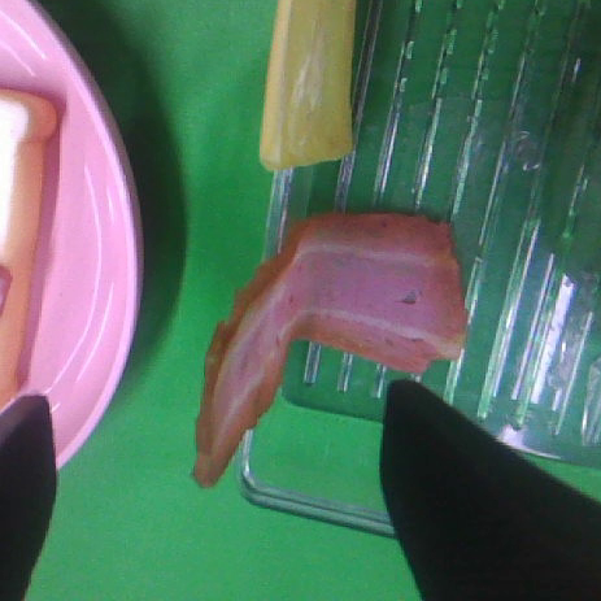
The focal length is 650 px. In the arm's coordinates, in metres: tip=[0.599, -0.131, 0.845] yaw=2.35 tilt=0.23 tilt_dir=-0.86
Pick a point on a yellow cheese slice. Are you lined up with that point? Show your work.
Yellow cheese slice: at (312, 69)
Spot straight below the gripper: (226, 385)
Gap right in the picture ≈ 0.012 m
Gap up in the picture ≈ 0.063 m
Picture right, in the arm's axes = (cos(yaw), sin(yaw)) = (cos(2.35), sin(2.35)) = (-0.703, 0.711)
Picture up, in the arm's axes = (-sin(yaw), cos(yaw)) = (-0.711, -0.703)
Move = gap right · picture right + gap up · picture up = 0.012 · (-0.703, 0.711) + 0.063 · (-0.711, -0.703) = (-0.053, -0.036) m
Goal = tip + move = (0.599, -0.131) + (-0.053, -0.036) = (0.546, -0.167) m
Length of the move = √((-0.053)² + (-0.036)²) = 0.064 m
Lined up (within 0.02 m)? 0.064 ≥ 0.02, so no
